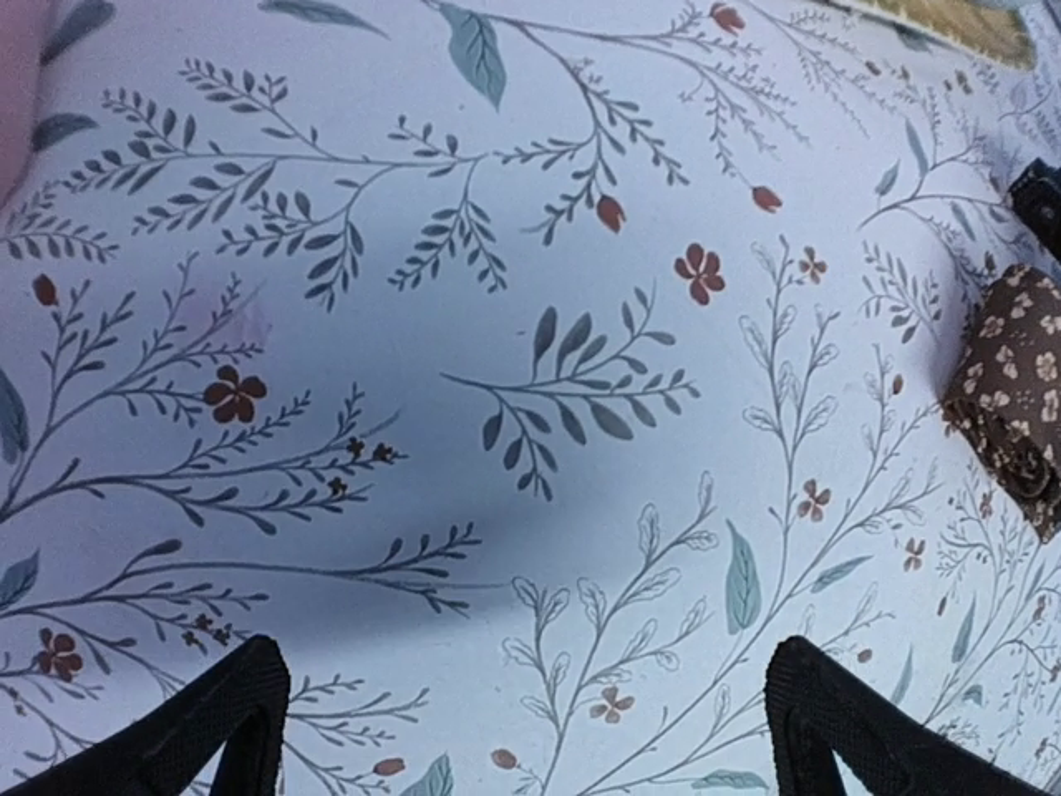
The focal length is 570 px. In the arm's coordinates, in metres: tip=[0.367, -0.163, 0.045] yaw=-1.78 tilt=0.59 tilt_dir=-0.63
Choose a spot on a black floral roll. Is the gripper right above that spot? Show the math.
Black floral roll: pixel (1003, 393)
Going straight down, the gripper lands at: (484, 613)
Offset right in the picture ≈ 0.175 m
Offset up in the picture ≈ 0.054 m
Picture right, in the arm's axes = (cos(yaw), sin(yaw)) = (cos(-1.78), sin(-1.78)) = (-0.208, -0.978)
Picture up, in the arm's axes = (-sin(yaw), cos(yaw)) = (0.978, -0.208)
Move = offset right × picture right + offset up × picture up = 0.175 × (-0.208, -0.978) + 0.054 × (0.978, -0.208) = (0.016, -0.182) m
New position = tip + move = (0.367, -0.163) + (0.016, -0.182) = (0.383, -0.345) m
Length of the move = √(0.016² + (-0.182)²) = 0.183 m
Lined up (within 0.02 m)? 0.183 ≥ 0.02, so no
